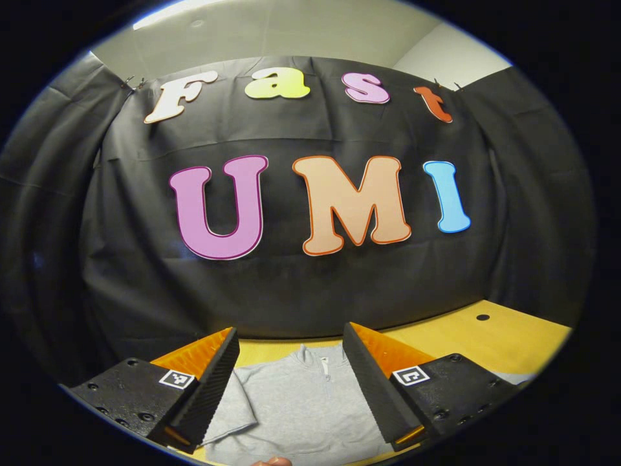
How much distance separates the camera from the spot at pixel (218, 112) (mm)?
About 530 mm from the camera.

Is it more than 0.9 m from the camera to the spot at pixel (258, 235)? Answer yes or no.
No

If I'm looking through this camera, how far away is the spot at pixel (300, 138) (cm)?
I'd say 55.8 cm.

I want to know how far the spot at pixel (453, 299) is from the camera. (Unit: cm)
58.4 cm or so.

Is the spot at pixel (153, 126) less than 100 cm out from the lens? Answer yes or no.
Yes

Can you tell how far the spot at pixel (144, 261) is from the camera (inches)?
Estimated at 19.0 in.

